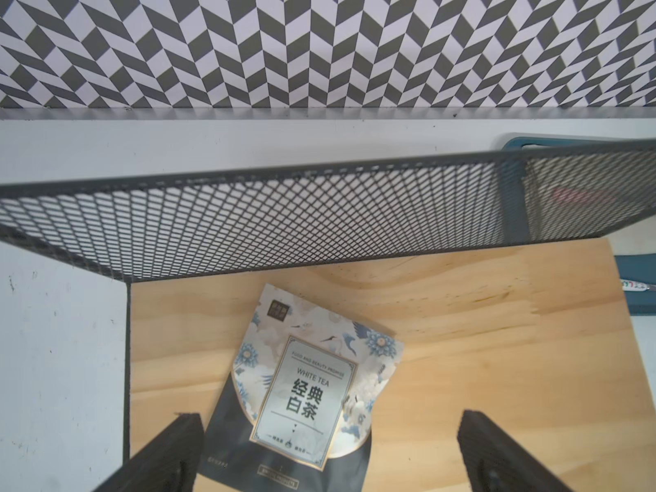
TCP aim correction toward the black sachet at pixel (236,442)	1.5 inches left; 2.0 inches down.
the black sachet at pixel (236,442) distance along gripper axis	0.8 inches.
